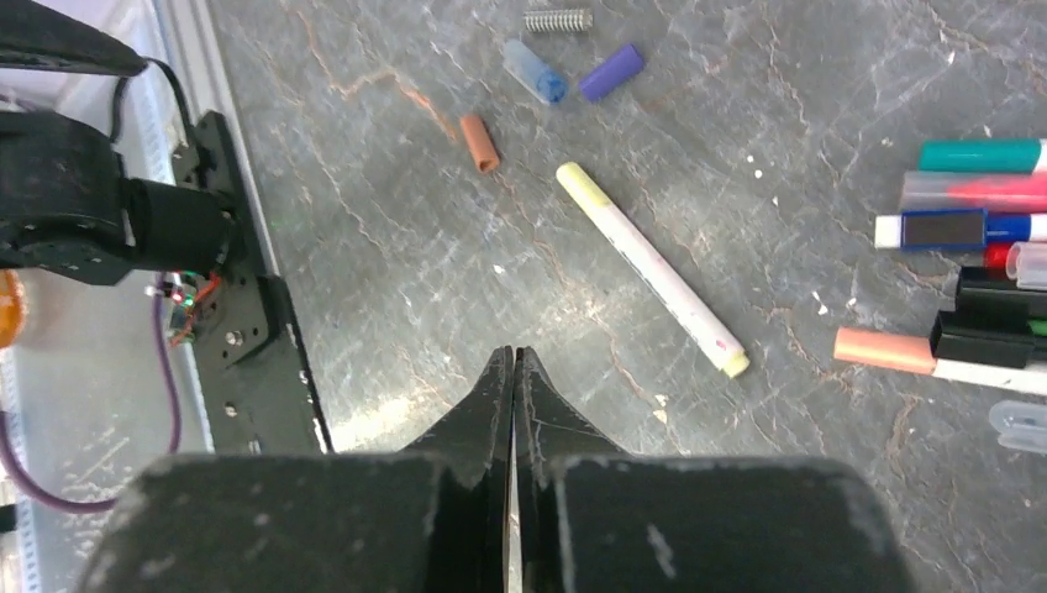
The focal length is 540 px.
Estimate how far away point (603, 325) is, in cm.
25.2
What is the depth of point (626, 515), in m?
0.03
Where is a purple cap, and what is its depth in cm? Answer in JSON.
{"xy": [622, 64], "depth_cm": 24.5}
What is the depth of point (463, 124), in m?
0.29
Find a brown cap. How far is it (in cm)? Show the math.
Location: (478, 138)
Opposite edges: (466, 115), (491, 170)
Span in the image = √((491 − 466)² + (170 − 115)²) = 60 px
Real span ≈ 3.4 cm
Depth = focal length × real span ÷ span in the image = 540 × 3.4 ÷ 60 = 30.6 cm
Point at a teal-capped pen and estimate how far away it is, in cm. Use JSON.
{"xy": [947, 155], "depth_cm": 18.0}
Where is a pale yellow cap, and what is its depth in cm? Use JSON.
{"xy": [736, 365], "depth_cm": 21.6}
